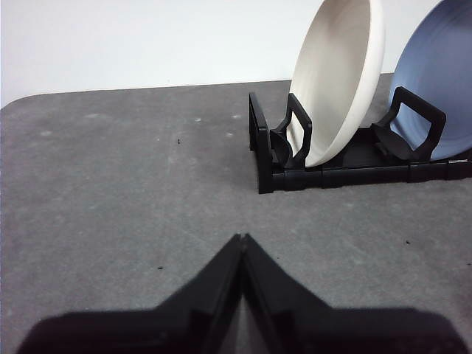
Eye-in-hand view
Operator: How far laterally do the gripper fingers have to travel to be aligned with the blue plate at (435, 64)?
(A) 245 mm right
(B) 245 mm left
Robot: A
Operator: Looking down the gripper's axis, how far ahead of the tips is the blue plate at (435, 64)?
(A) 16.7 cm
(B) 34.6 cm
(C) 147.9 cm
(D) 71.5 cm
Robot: B
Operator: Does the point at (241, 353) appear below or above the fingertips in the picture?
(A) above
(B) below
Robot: B
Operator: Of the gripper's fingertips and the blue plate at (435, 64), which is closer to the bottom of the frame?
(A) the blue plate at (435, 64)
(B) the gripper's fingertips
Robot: B
